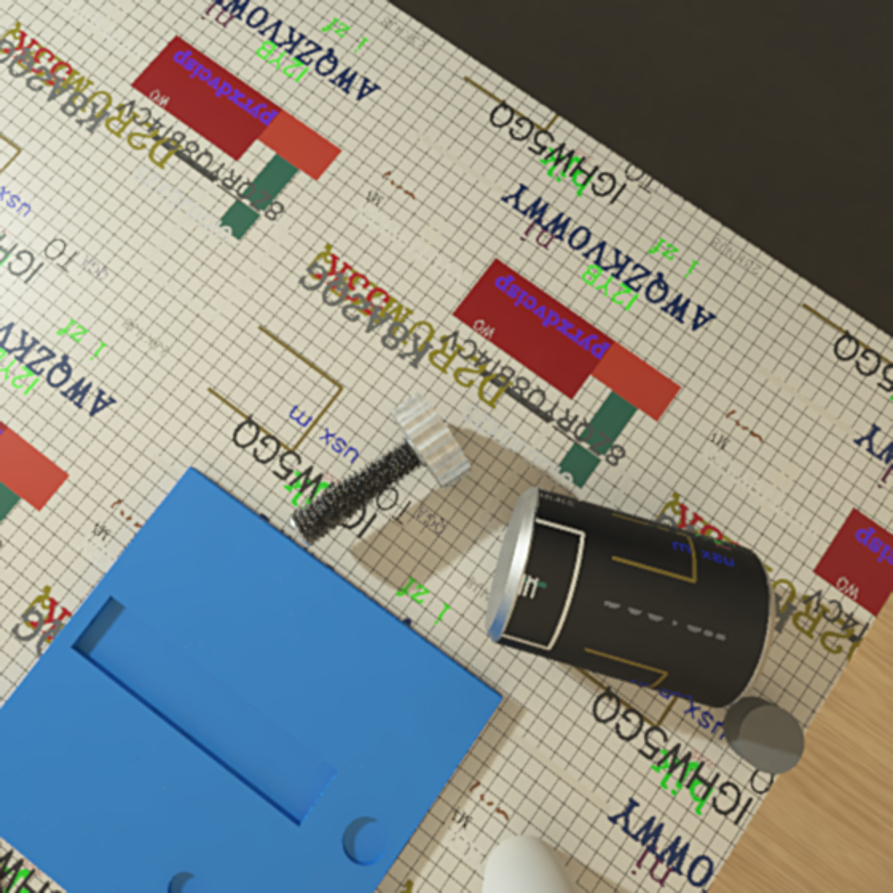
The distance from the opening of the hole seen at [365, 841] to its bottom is 0.004 m.
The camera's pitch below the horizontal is 82 deg.
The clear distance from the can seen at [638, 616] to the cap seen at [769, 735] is 0.026 m.
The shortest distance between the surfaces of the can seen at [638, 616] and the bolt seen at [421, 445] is 0.027 m.
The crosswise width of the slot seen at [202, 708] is 0.031 m.
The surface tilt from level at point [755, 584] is 32 deg.
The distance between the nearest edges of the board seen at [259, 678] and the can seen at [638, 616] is 0.028 m.
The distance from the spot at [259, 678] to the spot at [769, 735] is 0.250 m.
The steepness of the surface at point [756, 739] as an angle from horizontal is 0 deg.
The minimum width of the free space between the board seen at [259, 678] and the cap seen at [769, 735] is 0.113 m.
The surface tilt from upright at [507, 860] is 7 deg.
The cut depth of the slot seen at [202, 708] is 0.005 m.
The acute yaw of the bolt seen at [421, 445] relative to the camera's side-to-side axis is 35 deg.
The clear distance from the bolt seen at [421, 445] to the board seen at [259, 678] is 0.011 m.
